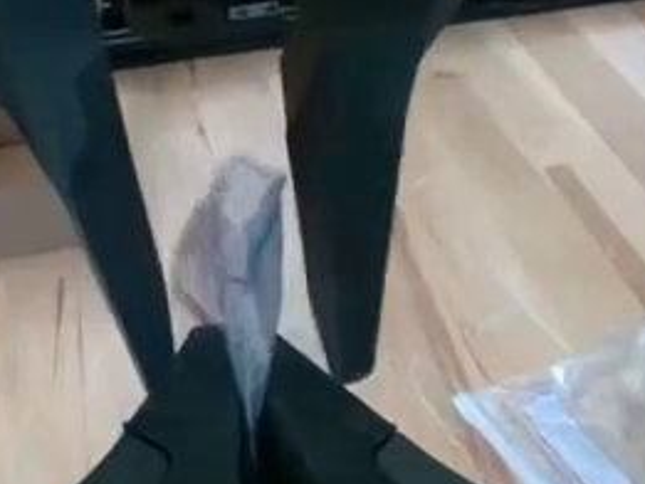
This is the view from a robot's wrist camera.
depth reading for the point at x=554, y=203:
46 cm
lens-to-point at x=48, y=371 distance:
36 cm
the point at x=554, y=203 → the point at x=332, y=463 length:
41 cm
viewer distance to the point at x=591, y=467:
34 cm
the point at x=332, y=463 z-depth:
7 cm
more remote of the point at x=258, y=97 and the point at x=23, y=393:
The point at x=258, y=97
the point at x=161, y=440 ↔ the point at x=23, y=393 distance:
31 cm
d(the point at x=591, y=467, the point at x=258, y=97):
30 cm
